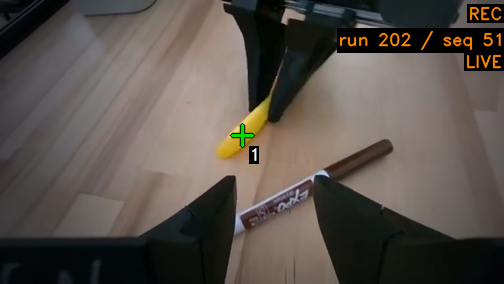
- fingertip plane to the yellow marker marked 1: 82 millimeters.
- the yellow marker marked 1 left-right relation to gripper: Left.
